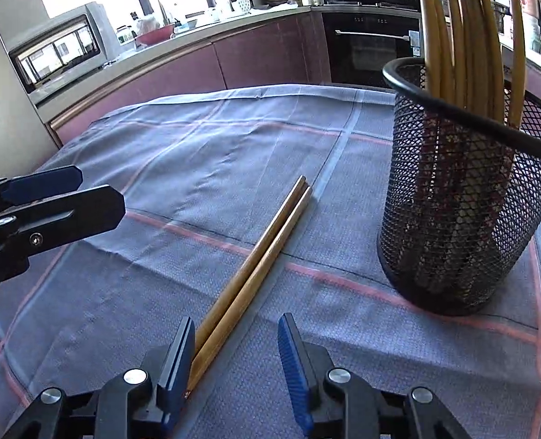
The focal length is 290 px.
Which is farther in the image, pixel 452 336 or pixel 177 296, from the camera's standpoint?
pixel 177 296

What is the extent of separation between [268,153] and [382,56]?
7.389 ft

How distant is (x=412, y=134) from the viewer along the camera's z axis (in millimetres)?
94

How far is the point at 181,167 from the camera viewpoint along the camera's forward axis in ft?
0.805

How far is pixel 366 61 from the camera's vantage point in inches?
77.29

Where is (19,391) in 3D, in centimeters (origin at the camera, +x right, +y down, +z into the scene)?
(-15.8, 10.6, 10.1)

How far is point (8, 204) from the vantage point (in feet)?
0.399

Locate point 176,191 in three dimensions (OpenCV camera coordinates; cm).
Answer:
(-7.5, -2.3, 21.9)

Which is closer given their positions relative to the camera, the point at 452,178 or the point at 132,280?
the point at 452,178

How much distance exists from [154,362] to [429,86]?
162 mm

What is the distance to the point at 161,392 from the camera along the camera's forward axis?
6.5 cm

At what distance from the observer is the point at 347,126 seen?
0.843 feet

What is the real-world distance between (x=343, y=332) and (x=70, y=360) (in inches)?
6.03

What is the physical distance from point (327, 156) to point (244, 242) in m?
0.106

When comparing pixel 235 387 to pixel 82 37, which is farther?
pixel 82 37

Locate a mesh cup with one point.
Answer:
[472,212]

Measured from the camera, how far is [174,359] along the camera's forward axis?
0.262 ft

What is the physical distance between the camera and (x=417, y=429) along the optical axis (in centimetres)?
5.2
